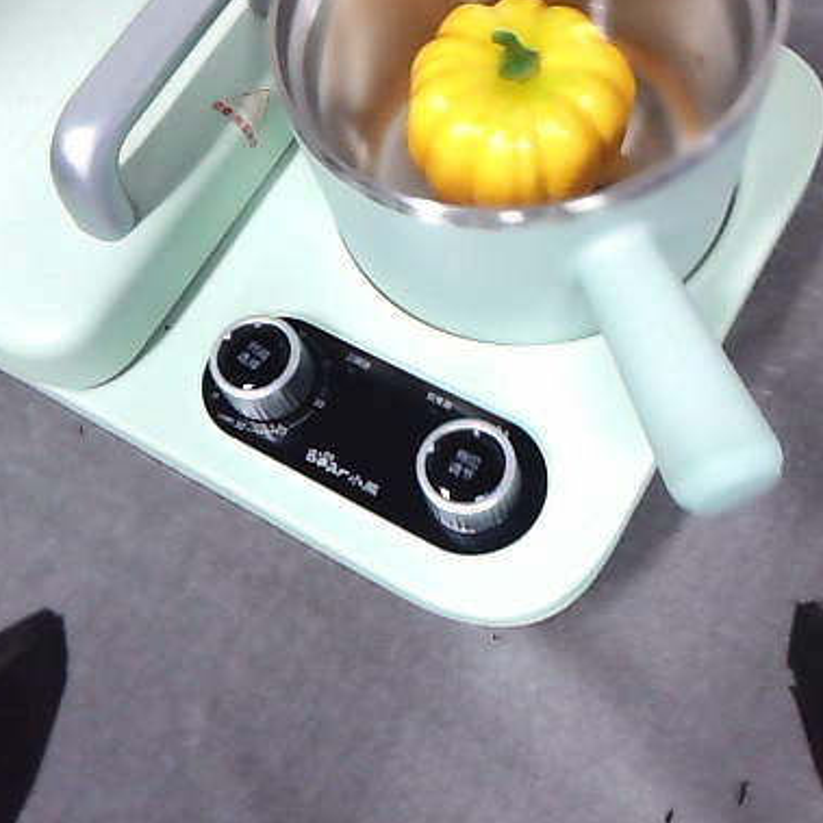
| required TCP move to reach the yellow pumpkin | right 1 inch, up 2 inches, forward 9 inches |
